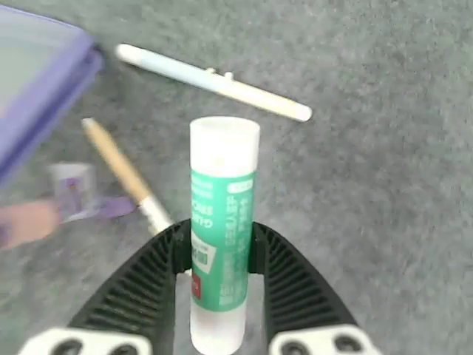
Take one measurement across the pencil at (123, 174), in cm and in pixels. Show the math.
Physical span ≈ 1.4 cm
Endpoints: (118, 178), (134, 167)
Span in the image = √((134 − 118)² + (178 − 167)²) = 19 px
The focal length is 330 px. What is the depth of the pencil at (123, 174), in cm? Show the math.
Depth = focal length × physical span / span in the image = 330 × 1.4 / 19 = 24.3 cm
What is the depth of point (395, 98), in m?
0.269
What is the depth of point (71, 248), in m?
0.243
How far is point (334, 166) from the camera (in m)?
0.266
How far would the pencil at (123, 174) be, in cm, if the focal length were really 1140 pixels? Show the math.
Depth = focal length × physical span / span in the image = 1140 × 1.4 / 19 = 84.0 cm
